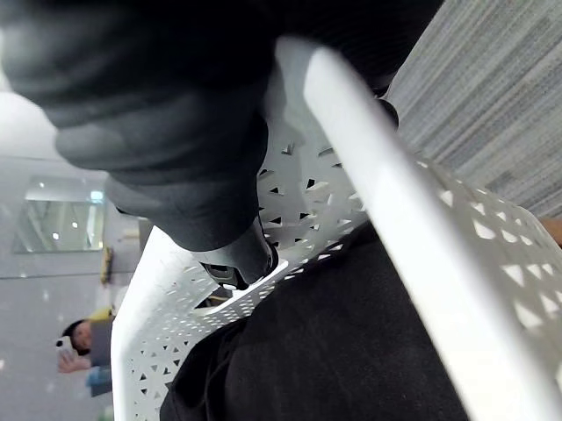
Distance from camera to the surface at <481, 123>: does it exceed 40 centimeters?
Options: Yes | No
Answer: Yes
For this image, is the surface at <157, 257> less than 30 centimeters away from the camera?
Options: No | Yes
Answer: Yes
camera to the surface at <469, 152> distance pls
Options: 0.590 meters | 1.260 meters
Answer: 0.590 meters
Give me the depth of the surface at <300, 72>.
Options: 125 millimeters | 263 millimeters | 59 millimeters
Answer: 59 millimeters
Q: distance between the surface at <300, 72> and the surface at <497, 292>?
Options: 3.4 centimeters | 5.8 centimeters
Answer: 5.8 centimeters
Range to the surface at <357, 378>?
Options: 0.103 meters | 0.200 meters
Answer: 0.103 meters
